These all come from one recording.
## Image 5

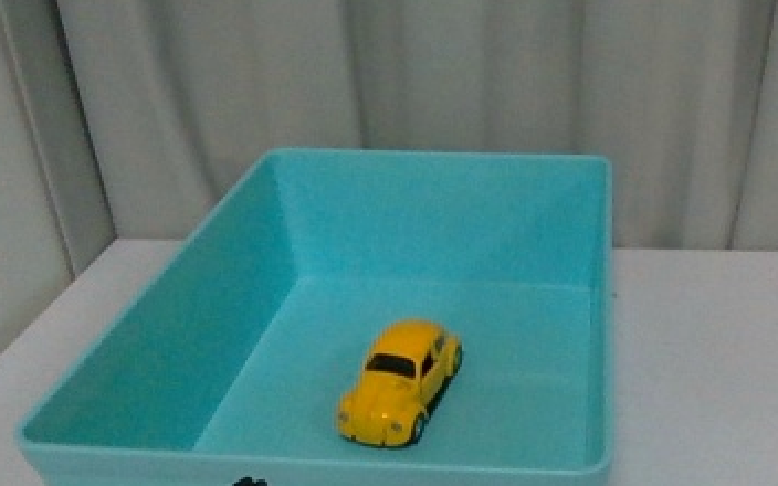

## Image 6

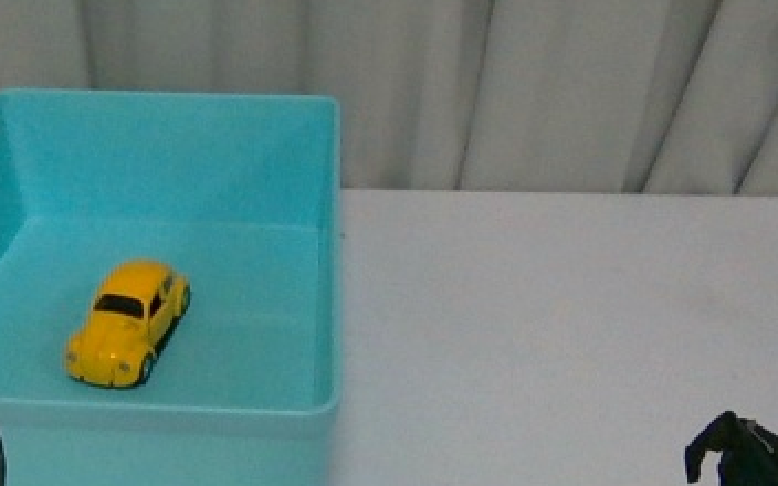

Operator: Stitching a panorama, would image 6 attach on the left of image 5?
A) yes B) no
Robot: B
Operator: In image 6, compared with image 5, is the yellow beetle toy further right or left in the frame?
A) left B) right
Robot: A
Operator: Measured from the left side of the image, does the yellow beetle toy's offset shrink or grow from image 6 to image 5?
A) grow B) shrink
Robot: A
